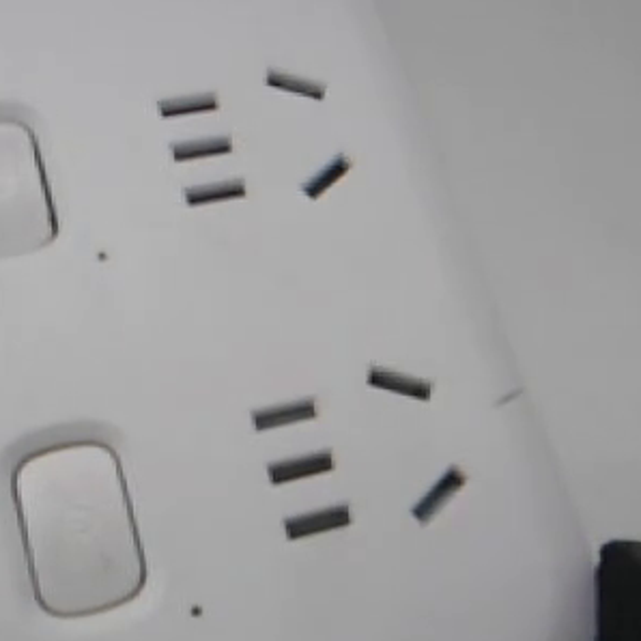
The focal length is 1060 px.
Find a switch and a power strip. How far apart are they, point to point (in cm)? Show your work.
Switch: at (76, 528), depth ≈ 9.9 cm
Power strip: at (218, 319), depth ≈ 10.8 cm
Difference in the image plane ≈ 2.4 cm
Depth difference = 10.8 - 9.9 = 0.9 cm
Distance = √(difference in the image plane² + depth difference²) = √(2.4² + 0.9²) = 2.6 cm
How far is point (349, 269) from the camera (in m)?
0.112
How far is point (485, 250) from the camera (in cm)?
15.9
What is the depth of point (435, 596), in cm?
10.0
